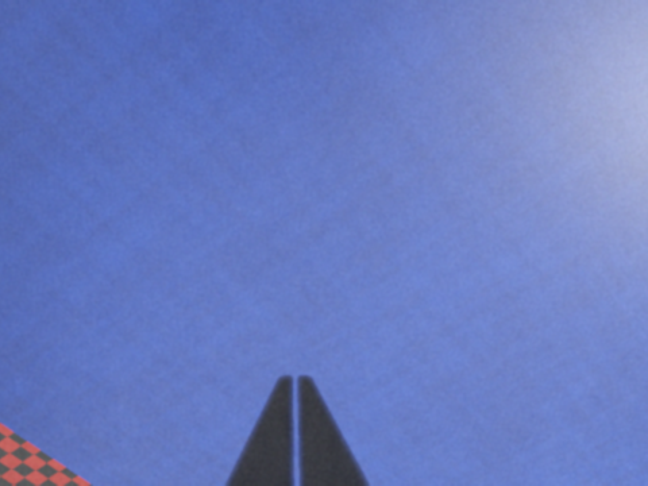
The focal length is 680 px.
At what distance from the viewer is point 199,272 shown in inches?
9.06

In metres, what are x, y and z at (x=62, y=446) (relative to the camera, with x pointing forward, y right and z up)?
(0.269, -0.105, -0.082)

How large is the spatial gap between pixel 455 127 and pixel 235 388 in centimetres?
12.8

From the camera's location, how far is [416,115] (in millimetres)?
207

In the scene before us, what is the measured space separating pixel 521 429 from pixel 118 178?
0.19 metres

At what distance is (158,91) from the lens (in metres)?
0.20

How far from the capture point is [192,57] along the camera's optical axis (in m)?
0.19

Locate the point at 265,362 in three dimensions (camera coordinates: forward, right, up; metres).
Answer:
(0.254, -0.022, -0.045)

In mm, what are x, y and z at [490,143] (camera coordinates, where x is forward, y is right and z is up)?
(214, 52, 31)

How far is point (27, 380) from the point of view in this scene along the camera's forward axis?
249 mm

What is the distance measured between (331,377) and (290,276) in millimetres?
50

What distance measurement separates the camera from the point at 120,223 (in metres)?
0.22

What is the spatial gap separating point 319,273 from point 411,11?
91 millimetres

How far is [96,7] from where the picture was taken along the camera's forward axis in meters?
0.18

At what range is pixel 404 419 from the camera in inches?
10.84

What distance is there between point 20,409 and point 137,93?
139 millimetres

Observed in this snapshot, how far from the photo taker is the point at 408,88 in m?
0.20
